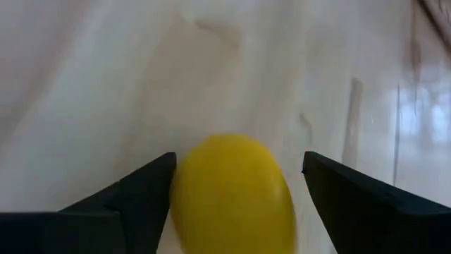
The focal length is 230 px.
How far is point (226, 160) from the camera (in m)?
0.092
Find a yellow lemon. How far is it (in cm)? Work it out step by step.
Position in the image: (232, 190)
Endpoints: (170, 193), (289, 193)
Size in pixels = 289 - 170 = 119 px
Real size ≈ 4.8 cm
Depth = focal length · real size / size in pixels = 230 · 4.8 / 119 = 9.3 cm
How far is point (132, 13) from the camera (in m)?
0.125
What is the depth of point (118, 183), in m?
0.074
